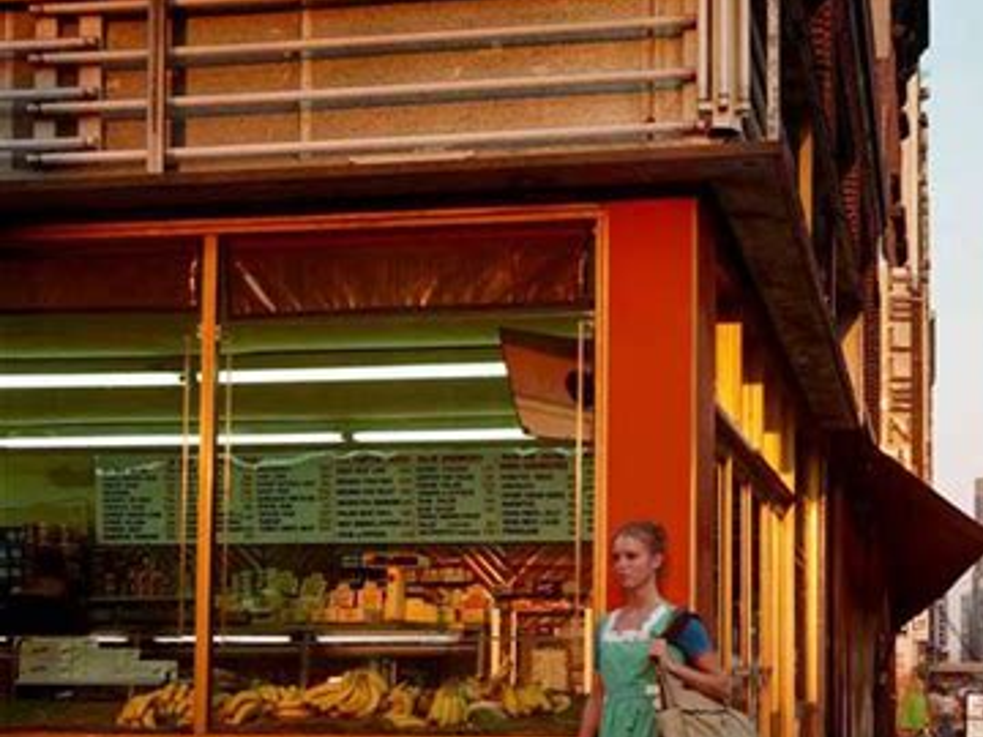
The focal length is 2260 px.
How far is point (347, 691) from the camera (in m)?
8.742
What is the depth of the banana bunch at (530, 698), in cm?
864.1
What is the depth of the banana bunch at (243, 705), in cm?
875.8
